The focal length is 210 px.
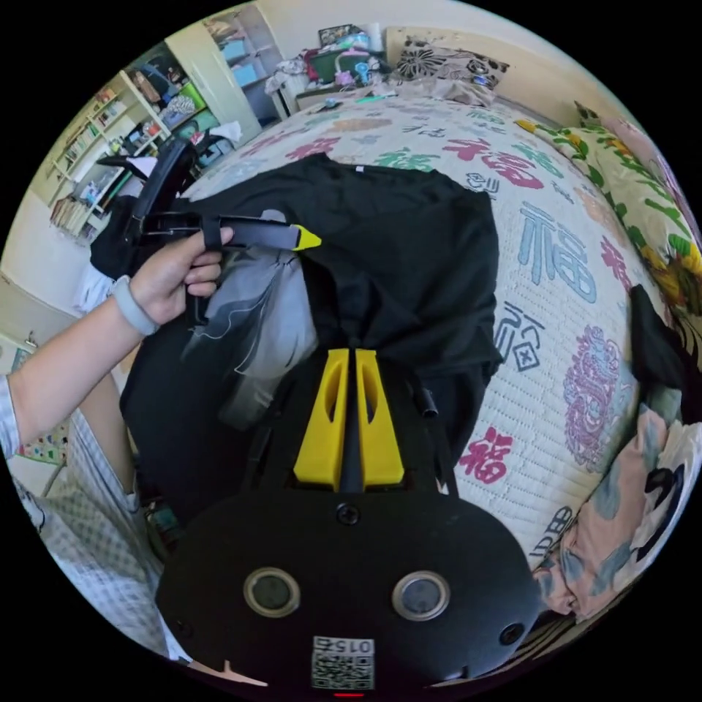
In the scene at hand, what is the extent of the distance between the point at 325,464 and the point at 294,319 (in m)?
0.15

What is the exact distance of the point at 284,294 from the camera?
19.0 cm

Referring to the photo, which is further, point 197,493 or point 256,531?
point 197,493

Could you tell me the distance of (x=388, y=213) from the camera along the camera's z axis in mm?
196

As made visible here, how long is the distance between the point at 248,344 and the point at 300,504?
178 millimetres

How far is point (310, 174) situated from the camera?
0.809 ft

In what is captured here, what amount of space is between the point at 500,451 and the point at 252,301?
0.915 feet

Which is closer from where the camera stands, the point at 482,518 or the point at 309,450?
the point at 482,518

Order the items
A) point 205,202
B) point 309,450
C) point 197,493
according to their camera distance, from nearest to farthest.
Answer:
point 309,450 → point 197,493 → point 205,202

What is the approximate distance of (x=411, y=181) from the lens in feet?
0.67

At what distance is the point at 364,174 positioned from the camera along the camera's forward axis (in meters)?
0.22

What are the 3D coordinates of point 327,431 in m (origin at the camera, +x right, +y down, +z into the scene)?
(-0.009, 0.028, 0.073)

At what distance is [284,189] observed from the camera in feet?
0.81

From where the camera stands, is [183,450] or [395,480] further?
[183,450]

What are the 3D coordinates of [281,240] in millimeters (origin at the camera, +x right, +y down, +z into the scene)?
(-69, -115, 177)

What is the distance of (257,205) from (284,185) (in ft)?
0.18

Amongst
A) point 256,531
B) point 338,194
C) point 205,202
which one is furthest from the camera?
point 205,202

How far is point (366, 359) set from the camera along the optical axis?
0.11m

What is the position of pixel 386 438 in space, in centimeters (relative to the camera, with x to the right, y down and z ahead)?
(1.2, 2.9, 7.0)

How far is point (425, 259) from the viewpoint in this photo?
0.17 m

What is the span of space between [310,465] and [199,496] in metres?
0.24

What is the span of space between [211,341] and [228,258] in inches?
4.78

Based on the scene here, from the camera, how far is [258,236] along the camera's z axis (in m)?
0.17
